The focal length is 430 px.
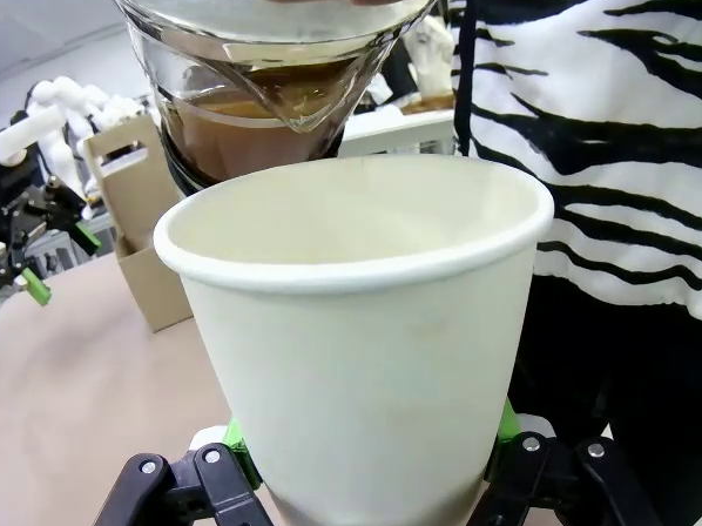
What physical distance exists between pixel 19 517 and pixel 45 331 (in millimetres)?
348

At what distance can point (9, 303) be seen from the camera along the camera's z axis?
2.034ft

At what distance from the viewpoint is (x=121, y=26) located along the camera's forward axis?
15.145 ft

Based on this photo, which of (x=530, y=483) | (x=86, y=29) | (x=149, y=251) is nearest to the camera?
(x=530, y=483)

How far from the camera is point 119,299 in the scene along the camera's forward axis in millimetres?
532

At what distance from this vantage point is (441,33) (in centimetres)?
283.0

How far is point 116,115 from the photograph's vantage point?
1.79 metres

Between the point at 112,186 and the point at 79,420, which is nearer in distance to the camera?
the point at 79,420

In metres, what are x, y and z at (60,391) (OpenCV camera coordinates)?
(-0.299, 0.130, 0.354)

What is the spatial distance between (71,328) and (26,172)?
9.28 inches

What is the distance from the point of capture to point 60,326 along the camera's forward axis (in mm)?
494

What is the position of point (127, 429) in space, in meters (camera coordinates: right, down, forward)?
(-0.182, 0.134, 0.296)

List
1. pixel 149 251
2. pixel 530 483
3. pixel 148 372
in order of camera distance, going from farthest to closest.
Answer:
pixel 149 251 → pixel 148 372 → pixel 530 483

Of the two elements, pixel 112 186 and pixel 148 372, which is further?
pixel 112 186

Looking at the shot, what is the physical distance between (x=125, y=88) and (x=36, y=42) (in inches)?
59.04

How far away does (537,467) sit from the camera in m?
0.08

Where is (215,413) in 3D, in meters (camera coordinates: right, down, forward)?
(-0.104, 0.115, 0.302)

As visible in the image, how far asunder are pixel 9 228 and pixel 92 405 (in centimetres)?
19.3

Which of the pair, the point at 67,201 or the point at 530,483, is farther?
the point at 67,201

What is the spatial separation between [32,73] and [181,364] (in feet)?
20.81

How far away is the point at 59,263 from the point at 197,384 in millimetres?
2302

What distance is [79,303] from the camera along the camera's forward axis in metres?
0.55

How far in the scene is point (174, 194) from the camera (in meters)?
0.49
